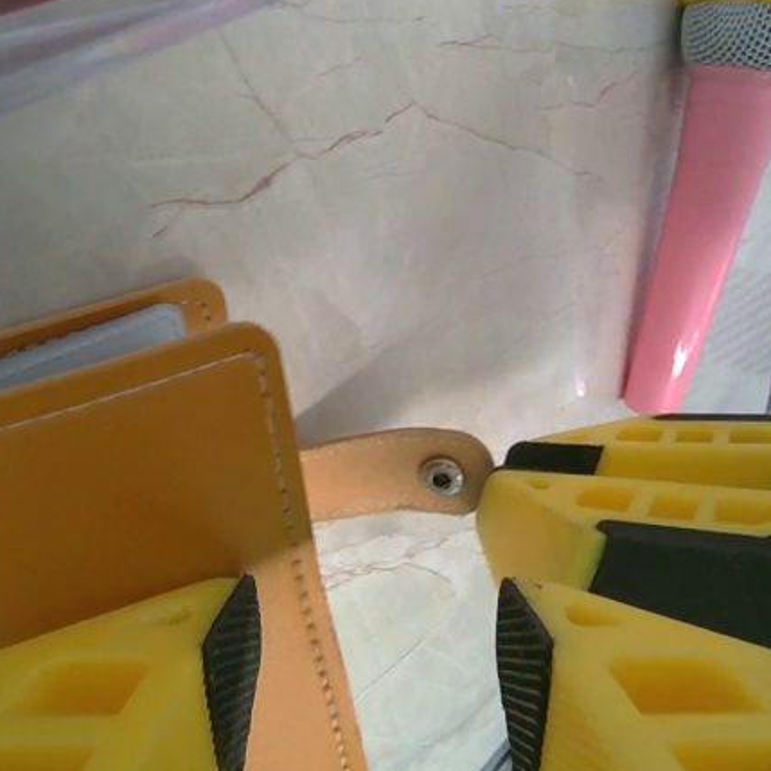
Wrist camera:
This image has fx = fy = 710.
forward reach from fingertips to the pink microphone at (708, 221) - 181 mm.
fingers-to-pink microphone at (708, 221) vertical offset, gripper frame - 2 mm up.
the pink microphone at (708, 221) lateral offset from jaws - 122 mm to the right.
